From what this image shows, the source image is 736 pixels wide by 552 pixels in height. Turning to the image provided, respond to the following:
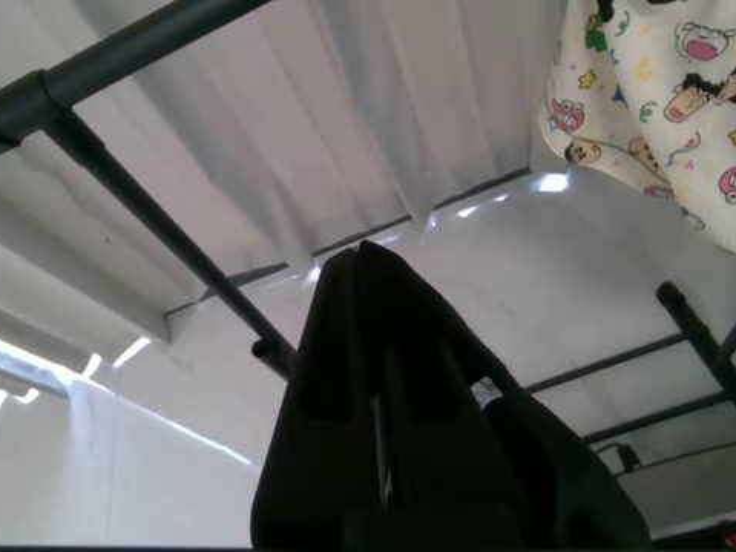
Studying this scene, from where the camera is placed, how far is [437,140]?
1405mm

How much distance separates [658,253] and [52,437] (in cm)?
187.0

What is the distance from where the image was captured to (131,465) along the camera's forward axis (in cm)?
140.7

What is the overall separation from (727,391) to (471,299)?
57.4 cm

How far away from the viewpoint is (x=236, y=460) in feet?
4.35

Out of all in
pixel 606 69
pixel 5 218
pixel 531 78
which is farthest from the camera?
pixel 531 78

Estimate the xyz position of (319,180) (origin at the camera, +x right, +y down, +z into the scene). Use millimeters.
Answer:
(-142, -277, 1427)

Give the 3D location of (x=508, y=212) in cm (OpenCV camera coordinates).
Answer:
(40.1, -18.4, 148.3)

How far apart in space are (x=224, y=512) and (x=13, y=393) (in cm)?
95.6

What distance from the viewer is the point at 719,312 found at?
47.40 inches

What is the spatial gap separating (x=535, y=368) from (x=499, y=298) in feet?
0.70

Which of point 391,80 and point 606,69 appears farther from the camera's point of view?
point 391,80

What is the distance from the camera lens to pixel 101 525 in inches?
52.76

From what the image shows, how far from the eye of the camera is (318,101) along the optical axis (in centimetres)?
122.5

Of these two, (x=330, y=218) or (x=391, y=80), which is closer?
(x=391, y=80)

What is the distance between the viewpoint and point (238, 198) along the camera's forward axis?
1.31 m

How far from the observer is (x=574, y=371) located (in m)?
1.22

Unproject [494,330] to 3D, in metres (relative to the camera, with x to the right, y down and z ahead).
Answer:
(0.324, 0.142, 1.326)

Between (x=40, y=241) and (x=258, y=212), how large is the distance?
58.1 centimetres

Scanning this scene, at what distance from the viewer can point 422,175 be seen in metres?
1.45

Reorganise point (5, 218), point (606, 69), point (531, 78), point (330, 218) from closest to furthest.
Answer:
point (606, 69) → point (5, 218) → point (531, 78) → point (330, 218)

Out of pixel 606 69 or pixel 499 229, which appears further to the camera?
pixel 499 229

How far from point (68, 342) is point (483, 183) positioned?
1.40 m
